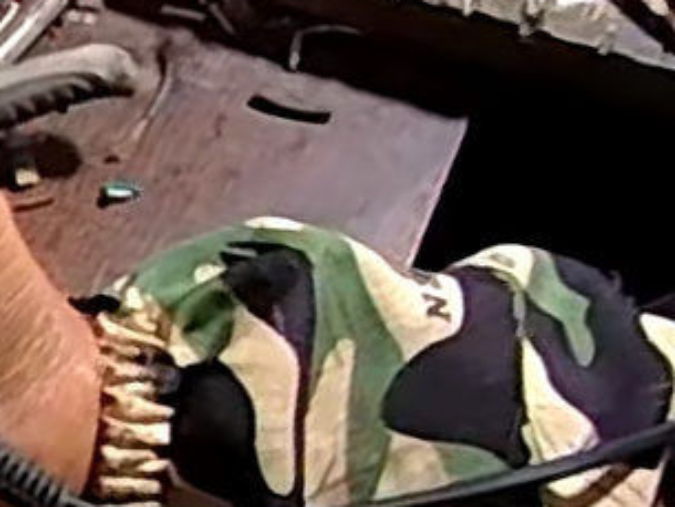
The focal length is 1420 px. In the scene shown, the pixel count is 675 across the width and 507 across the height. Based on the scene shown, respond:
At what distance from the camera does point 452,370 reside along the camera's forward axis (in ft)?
1.070

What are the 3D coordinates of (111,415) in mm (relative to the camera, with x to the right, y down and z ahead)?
(-46, 33, 287)

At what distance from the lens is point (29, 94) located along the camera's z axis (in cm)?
40.5

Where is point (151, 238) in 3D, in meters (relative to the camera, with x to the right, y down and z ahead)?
(-0.055, -0.005, 0.423)

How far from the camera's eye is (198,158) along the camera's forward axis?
443 millimetres

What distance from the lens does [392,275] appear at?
32.5cm

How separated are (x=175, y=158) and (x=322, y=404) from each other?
150mm

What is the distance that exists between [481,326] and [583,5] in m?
0.163

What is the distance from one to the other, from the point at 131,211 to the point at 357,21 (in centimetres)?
9.9

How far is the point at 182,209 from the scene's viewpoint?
43.2 centimetres

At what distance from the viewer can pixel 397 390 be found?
0.318 m

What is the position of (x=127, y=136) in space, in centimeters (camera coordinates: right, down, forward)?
(-6.6, -3.7, 44.2)

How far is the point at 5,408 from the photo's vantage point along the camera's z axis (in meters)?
0.267

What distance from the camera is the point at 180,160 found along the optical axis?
441 mm

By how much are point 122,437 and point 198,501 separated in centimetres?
2.0

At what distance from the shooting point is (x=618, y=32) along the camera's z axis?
45.4cm

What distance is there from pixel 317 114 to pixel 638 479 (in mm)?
163
